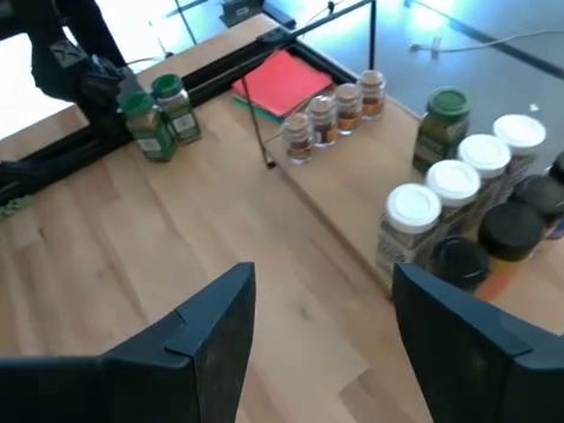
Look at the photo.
<question>More than 3 cm wide: is that true of the green-lidded cylindrical spice jar at x=146, y=122? True or false?</question>
<answer>true</answer>
<question>The green-lidded cylindrical spice jar at x=146, y=122 — real length?</question>
<answer>10.7 cm</answer>
